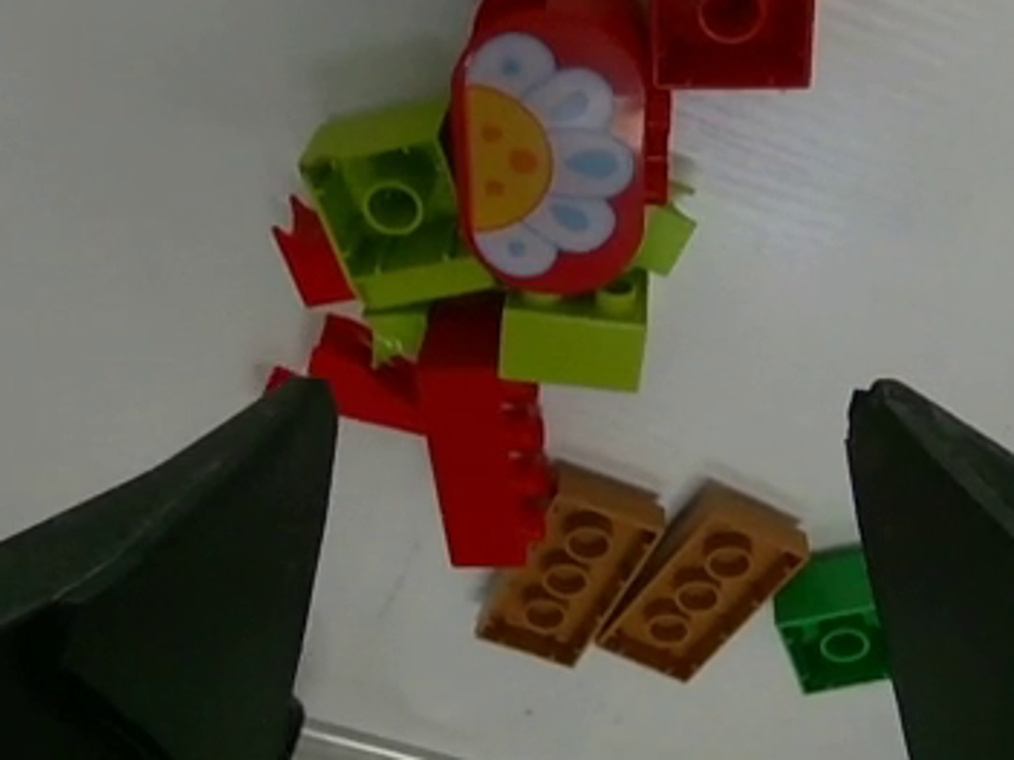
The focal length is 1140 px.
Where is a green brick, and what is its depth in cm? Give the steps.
Location: (830, 628)
Edge pixels: (811, 555), (843, 687)
Size in the image = √((843 − 811)² + (687 − 555)²) = 136 px
True size ≈ 3.9 cm
Distance from the camera = focal length × true size ÷ size in the image = 1140 × 3.9 ÷ 136 = 32.7 cm
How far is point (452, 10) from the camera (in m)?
0.241
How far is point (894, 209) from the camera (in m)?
0.262
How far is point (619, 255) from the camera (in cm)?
23.5
